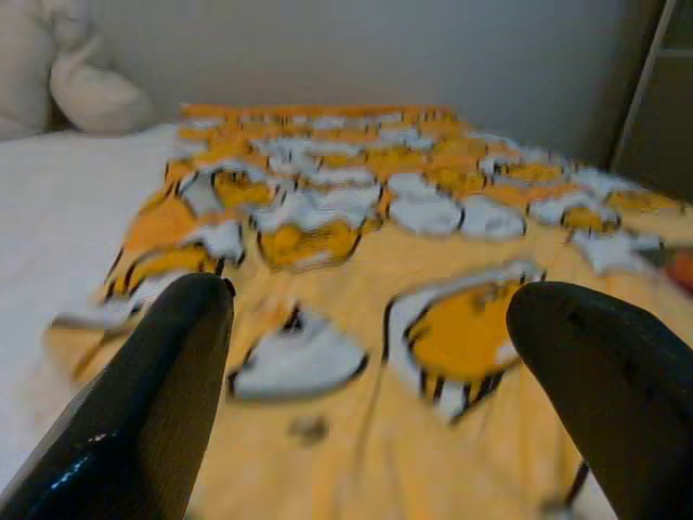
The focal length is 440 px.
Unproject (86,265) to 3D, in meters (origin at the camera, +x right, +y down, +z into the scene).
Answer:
(-0.297, 0.010, 0.499)

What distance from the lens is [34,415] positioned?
0.31 metres

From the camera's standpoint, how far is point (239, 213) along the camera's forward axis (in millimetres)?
576

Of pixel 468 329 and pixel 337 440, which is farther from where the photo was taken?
pixel 468 329

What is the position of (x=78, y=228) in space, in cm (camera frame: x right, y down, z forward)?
(-35.8, -3.9, 58.5)

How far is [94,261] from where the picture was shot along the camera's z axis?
0.51m

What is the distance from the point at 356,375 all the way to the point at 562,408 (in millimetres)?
228

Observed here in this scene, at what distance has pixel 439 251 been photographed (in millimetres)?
518

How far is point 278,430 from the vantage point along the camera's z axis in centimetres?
25.7

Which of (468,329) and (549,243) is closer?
(468,329)

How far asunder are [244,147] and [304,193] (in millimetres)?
277

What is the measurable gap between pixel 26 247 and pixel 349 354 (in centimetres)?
45.8

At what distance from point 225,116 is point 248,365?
3.352ft

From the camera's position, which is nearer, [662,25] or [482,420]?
[482,420]

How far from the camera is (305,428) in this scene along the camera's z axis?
0.856 feet

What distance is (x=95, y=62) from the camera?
40.99 inches

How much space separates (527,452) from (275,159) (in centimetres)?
70.0

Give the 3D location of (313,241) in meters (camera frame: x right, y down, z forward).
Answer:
(-0.040, -0.019, 0.529)

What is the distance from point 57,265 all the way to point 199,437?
0.52 m

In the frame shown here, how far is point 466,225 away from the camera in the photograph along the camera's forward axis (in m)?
0.59

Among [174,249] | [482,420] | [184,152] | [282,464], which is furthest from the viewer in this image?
[184,152]

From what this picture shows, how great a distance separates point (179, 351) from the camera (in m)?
0.07

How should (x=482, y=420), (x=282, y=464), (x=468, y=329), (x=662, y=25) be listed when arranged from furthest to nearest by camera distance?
1. (x=662, y=25)
2. (x=468, y=329)
3. (x=482, y=420)
4. (x=282, y=464)
